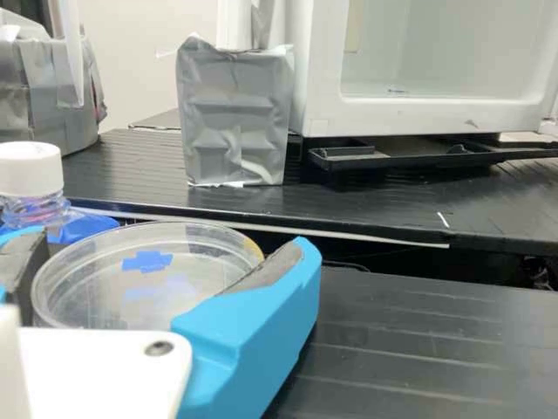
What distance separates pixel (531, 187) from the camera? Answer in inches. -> The camera is 14.5 in from pixel (531, 187).
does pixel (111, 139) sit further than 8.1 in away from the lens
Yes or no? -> Yes.
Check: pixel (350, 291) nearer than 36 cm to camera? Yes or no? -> Yes.
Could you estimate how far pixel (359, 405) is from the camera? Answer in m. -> Approximately 0.121 m.
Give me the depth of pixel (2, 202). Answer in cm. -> Around 24.2 cm.
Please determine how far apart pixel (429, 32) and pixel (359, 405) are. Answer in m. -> approx 0.617 m
